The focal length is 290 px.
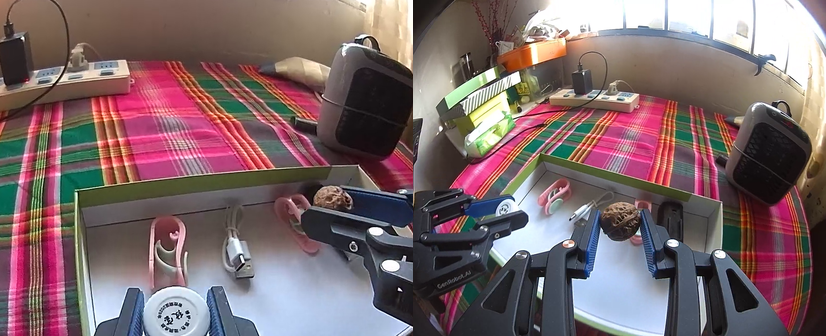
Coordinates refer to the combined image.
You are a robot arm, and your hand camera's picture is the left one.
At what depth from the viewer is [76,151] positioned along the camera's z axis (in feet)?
0.813

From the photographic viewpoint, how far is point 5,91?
11.69 inches

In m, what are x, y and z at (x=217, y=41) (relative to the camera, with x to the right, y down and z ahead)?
(0.029, -0.262, 0.553)

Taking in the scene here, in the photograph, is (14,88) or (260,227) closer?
(260,227)

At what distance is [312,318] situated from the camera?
156 mm

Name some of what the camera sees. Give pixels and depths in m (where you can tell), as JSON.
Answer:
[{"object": "grey heater", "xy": [368, 101], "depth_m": 0.280}, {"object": "shallow white box", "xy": [273, 312], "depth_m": 0.156}, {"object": "pink clip", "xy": [168, 249], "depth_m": 0.168}, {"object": "white USB cable", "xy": [236, 249]}, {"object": "power strip", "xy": [39, 86], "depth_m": 0.308}, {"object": "brown walnut", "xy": [333, 198], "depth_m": 0.151}]

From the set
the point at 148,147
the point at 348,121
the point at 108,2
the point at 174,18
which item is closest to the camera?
the point at 148,147

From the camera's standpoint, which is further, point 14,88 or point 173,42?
point 173,42

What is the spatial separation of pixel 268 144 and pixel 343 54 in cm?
13.5

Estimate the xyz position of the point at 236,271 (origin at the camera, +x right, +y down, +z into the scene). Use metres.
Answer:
(0.020, 0.063, 0.168)

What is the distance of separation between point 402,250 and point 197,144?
216 millimetres

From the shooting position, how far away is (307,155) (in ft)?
1.012

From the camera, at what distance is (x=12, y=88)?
30.2cm

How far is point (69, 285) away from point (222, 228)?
111 millimetres

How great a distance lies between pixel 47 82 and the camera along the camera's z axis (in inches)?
12.42

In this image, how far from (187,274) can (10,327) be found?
0.115 meters

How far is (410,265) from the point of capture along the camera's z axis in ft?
0.273

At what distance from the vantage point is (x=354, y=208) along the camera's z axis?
0.162 m
